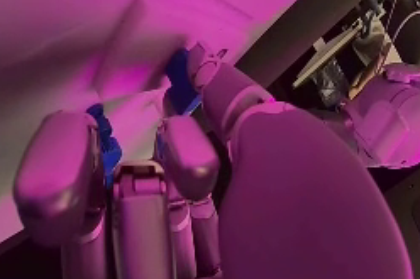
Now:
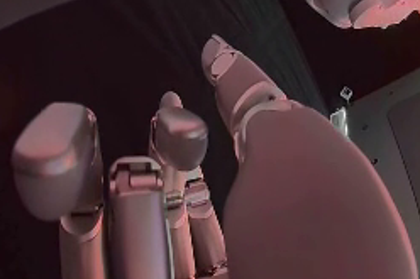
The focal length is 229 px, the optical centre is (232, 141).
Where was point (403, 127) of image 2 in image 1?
out of view
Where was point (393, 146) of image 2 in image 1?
out of view
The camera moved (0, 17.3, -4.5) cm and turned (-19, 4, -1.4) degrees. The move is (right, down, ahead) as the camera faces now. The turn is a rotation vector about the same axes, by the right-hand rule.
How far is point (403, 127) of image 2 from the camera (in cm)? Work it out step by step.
Match in image 1: out of view, so can't triangulate
Depth by eye: about 182.4 cm
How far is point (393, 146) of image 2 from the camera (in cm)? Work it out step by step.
Match in image 1: out of view, so can't triangulate
Depth by eye: about 177.7 cm
